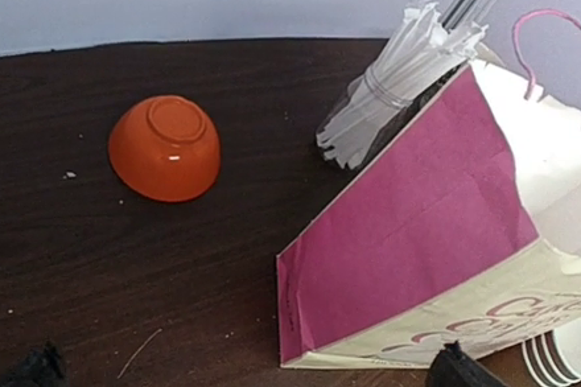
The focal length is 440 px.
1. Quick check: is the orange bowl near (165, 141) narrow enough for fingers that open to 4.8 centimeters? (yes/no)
no
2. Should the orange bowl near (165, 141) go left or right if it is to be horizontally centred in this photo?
right
